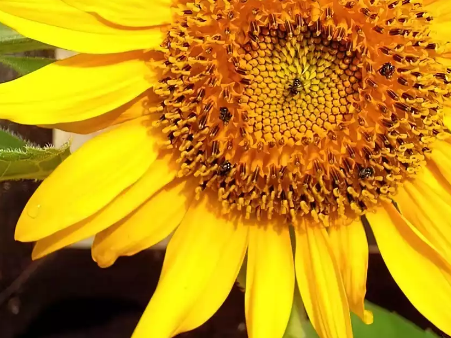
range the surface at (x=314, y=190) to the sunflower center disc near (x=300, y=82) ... 2.9 cm
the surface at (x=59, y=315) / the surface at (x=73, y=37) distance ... 21.2 cm
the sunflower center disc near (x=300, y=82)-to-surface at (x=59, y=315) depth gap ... 15.5 cm
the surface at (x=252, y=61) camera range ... 20.5 cm
